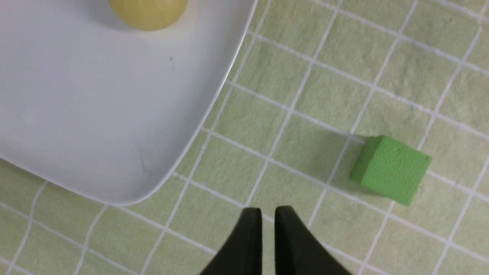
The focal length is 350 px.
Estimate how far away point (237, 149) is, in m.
0.263
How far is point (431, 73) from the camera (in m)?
0.255
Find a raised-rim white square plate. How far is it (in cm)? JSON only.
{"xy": [111, 87], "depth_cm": 26.6}
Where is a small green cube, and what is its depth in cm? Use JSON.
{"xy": [391, 164], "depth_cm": 22.2}
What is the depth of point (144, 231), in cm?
26.5
